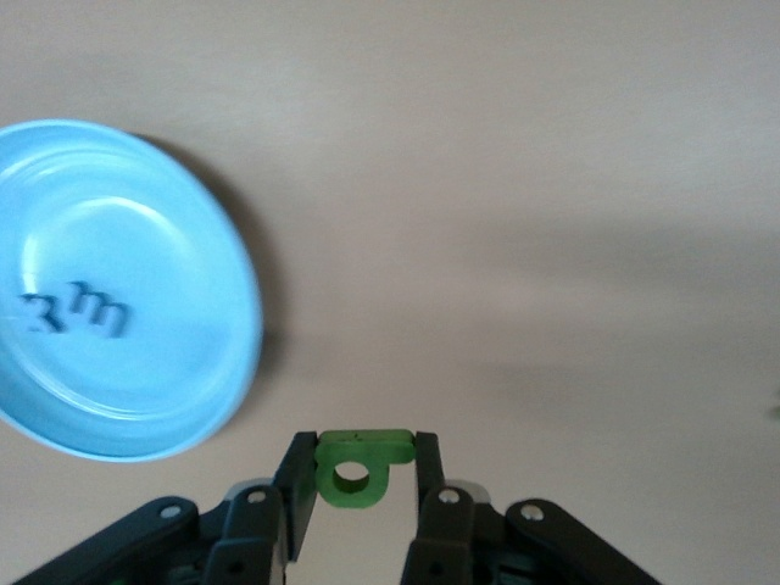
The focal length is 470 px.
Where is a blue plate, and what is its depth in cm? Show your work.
Position in the image: (131, 317)
Edge pixels: (131, 135), (131, 460)
Size in the image = 460 − 135 = 325 px
Physical size ≈ 19.1 cm
Depth = focal length × physical size ÷ size in the image = 470 × 19.1 ÷ 325 = 27.6 cm
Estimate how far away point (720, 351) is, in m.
0.266
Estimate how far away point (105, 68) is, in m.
0.257
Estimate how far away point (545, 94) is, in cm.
24.1
